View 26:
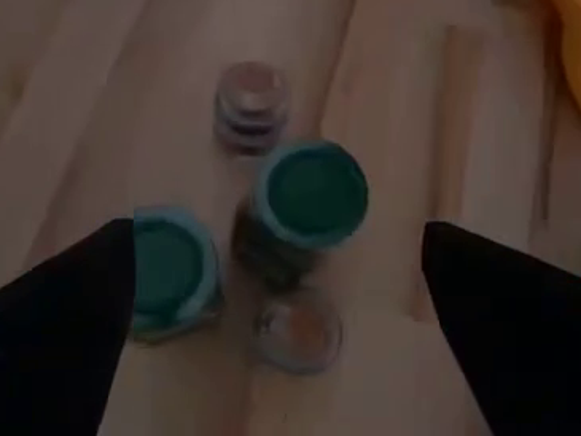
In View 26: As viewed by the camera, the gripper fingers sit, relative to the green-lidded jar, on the right.
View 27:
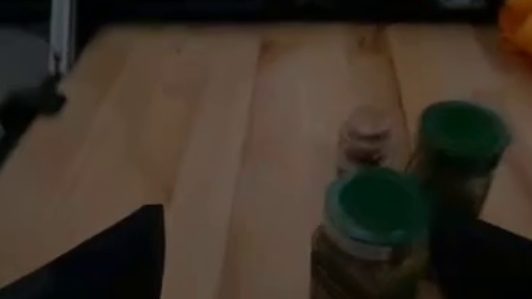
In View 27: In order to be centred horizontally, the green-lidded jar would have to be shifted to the left.
